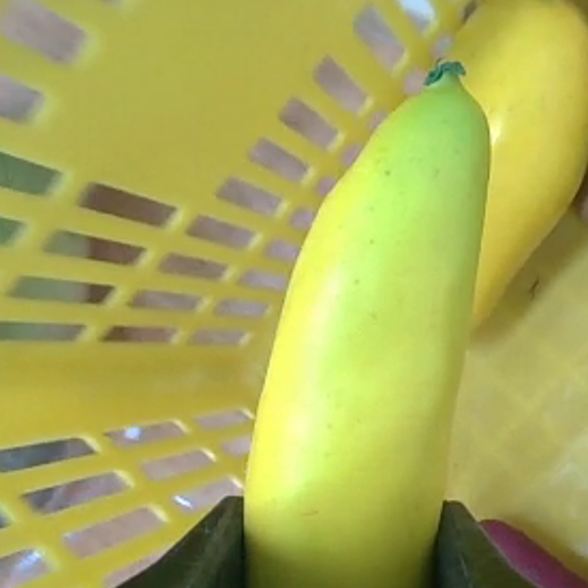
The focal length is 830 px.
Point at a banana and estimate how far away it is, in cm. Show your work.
Location: (366, 366)
Opposite edges: (246, 490), (442, 499)
Size in pixels = sqrt((442 - 246)**2 + (499 - 490)**2) = 196 px
Real size ~ 2.9 cm
Depth = focal length * real size / size in pixels = 830 * 2.9 / 196 = 12.3 cm
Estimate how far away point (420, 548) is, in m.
0.125
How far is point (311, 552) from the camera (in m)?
0.119
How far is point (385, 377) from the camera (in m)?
0.115
